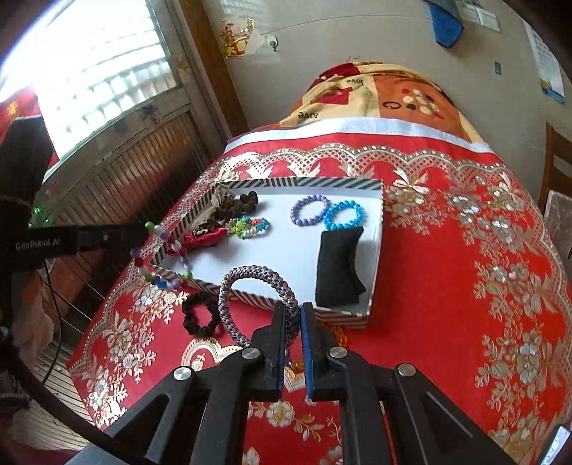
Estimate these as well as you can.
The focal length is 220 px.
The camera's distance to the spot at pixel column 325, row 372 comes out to 7.2 centimeters.
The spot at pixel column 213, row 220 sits 35.1 centimeters from the camera.
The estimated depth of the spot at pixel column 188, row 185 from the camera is 68.6 centimeters.
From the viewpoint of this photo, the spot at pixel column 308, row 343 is 8.5 centimeters away.
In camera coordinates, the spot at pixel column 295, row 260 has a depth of 28.8 centimeters.
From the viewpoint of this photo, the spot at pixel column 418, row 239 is 26.3 centimeters away.
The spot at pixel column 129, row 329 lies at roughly 28.1 centimeters from the camera.
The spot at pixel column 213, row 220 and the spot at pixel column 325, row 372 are 32.6 centimeters apart.
